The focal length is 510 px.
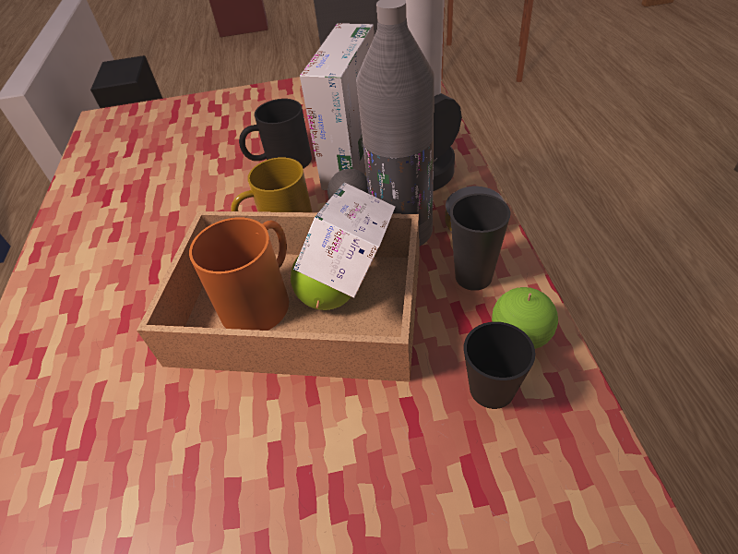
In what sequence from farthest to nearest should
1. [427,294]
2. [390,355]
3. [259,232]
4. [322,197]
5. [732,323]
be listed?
[732,323]
[322,197]
[427,294]
[259,232]
[390,355]

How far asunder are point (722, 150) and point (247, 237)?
207.1cm

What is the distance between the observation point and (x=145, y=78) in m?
1.733

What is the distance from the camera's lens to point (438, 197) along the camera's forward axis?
2.587 ft

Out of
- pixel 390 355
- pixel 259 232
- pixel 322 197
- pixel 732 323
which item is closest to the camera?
pixel 390 355

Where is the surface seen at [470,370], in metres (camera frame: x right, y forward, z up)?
(0.101, 0.505, -0.093)

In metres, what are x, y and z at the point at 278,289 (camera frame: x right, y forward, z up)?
(-0.110, 0.620, -0.015)

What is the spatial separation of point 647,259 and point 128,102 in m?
1.763

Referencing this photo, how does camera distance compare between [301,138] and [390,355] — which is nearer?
[390,355]

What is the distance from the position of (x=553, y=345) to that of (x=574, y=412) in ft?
0.275

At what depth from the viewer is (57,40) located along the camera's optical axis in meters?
1.812

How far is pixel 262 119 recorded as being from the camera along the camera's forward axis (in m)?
0.846

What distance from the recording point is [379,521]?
0.481m

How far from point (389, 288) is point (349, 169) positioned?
198 mm

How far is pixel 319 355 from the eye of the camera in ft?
1.833

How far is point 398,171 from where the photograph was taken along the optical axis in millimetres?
617

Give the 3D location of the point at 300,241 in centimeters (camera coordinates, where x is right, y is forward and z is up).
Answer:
(-9.5, 70.5, 4.9)

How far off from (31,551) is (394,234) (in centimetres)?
51.3

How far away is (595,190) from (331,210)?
1.619 metres

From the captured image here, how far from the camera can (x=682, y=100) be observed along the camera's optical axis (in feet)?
7.302

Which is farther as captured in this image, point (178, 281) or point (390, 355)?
point (178, 281)

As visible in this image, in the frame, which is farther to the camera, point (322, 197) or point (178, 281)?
point (322, 197)

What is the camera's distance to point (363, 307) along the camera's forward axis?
652 mm
